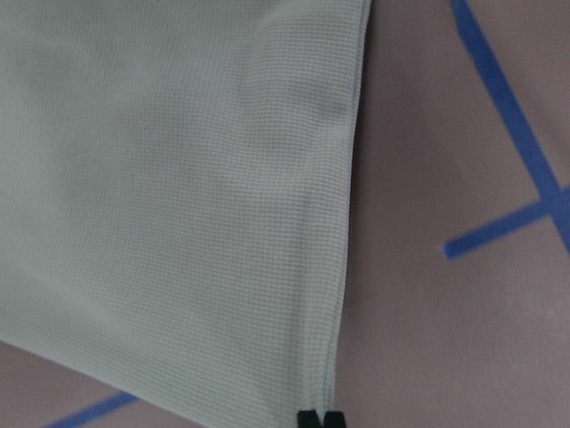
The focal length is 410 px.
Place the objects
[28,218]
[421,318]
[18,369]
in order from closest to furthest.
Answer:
[421,318] < [28,218] < [18,369]

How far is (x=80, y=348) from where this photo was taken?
24.2 centimetres

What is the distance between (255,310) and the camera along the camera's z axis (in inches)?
8.16

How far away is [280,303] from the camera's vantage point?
203 mm

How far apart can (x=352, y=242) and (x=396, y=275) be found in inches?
1.19

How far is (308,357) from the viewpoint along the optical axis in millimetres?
190

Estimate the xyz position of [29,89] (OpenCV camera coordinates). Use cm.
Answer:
(-15.0, -7.2, 24.0)

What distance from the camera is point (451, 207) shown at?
0.22 m

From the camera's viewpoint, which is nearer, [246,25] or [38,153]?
[246,25]

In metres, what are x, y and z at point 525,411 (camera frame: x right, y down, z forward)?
(0.132, 0.110, 0.226)

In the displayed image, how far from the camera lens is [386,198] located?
220 mm

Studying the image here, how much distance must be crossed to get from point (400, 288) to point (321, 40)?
0.14 m

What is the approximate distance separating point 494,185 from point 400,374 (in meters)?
0.12

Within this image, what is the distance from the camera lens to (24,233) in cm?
24.8

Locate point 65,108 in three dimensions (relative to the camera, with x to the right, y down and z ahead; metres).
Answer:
(-0.128, -0.060, 0.238)

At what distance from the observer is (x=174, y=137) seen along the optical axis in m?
0.23

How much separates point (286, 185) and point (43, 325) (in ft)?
0.57

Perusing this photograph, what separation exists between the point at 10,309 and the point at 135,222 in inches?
4.11

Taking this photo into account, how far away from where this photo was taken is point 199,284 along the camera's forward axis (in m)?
0.22

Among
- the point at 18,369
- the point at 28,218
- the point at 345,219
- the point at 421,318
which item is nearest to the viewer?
the point at 345,219

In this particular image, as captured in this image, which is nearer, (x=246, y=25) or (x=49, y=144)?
(x=246, y=25)

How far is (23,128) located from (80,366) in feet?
0.47

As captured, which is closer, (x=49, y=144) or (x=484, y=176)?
(x=484, y=176)
